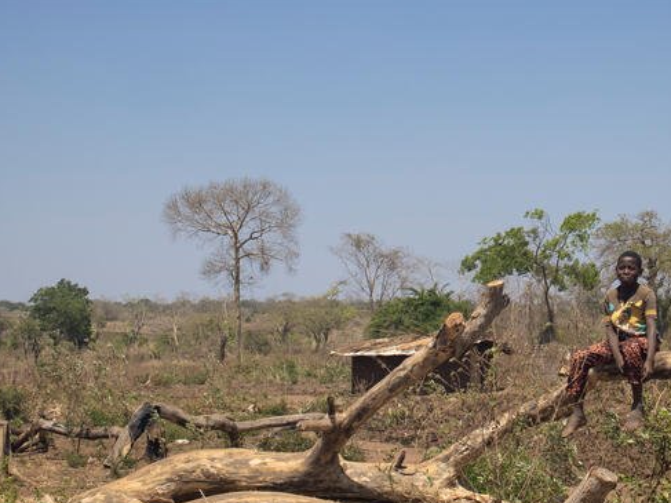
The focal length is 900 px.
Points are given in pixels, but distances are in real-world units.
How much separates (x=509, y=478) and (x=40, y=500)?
4.30 meters

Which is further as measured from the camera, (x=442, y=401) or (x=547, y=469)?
(x=442, y=401)

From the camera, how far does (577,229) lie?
1273 inches

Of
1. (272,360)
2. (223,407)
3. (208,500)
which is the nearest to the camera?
(208,500)

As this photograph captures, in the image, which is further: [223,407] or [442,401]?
[223,407]

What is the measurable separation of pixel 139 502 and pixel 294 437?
23.1ft

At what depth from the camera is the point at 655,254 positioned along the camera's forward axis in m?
33.4

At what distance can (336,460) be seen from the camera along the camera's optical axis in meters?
7.48

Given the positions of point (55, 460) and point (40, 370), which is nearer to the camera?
point (55, 460)

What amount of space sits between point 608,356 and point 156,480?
401 centimetres

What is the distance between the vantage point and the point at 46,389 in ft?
61.3

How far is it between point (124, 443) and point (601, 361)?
7.57 meters

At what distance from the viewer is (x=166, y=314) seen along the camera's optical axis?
220 feet

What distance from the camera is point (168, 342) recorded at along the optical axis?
36418 mm

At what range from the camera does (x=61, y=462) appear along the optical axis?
1398 cm

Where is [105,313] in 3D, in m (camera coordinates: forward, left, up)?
(68.01, 16.56, -4.52)

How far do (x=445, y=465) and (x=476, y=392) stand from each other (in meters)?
1.36

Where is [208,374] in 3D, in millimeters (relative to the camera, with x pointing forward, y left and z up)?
(26173, 3517, -3481)

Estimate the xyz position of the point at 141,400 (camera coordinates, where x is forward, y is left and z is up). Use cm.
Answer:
(1724, 354, -276)

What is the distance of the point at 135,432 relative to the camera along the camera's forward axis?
12.5 metres

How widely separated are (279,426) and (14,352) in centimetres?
1978

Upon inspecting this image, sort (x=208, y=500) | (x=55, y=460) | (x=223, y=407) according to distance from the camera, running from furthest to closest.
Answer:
(x=223, y=407) > (x=55, y=460) > (x=208, y=500)

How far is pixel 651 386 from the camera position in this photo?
8.82 metres
